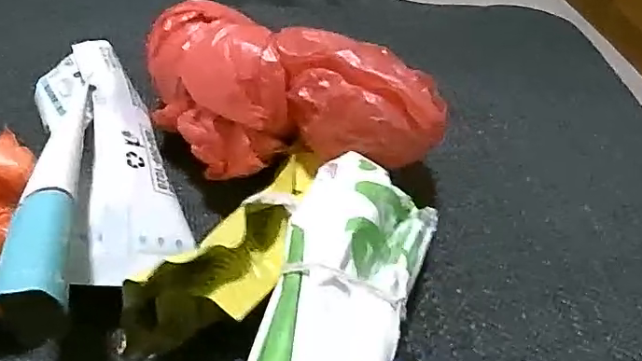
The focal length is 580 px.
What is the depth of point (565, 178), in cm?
18.0
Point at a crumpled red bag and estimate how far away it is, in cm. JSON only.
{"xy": [291, 91], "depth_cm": 15.2}
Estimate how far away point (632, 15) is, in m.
1.26
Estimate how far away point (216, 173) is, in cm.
16.1
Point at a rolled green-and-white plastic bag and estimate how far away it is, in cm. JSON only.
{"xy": [333, 329], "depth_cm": 11.7}
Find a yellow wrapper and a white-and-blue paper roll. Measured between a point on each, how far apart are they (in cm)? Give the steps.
Yellow wrapper: pixel (216, 273), depth ≈ 12.3 cm
White-and-blue paper roll: pixel (35, 239), depth ≈ 11.0 cm
Difference across the image ≈ 3.8 cm
Depth difference = 12.3 − 11.0 = 1.3 cm
Distance = √(difference across the image² + depth difference²) = √(3.8² + 1.3²) = 4.0 cm
